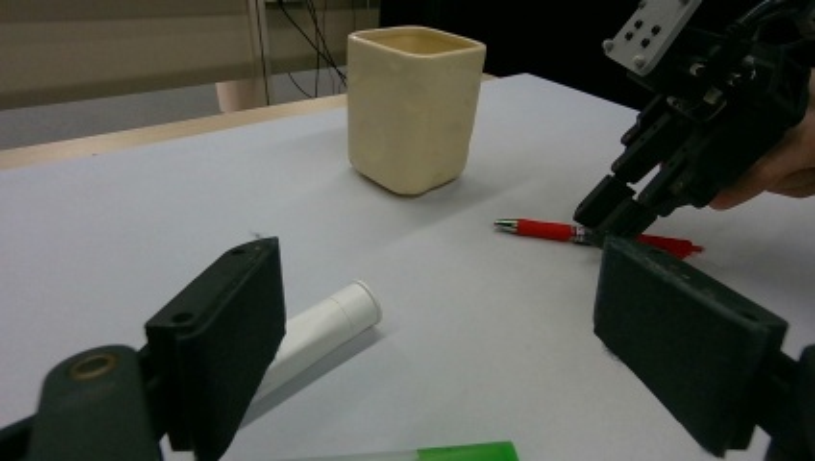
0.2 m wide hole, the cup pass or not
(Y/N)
Y.
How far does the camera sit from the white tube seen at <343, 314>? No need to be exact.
0.21 m.
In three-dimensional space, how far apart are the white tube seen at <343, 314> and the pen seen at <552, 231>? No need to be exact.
0.17 m.
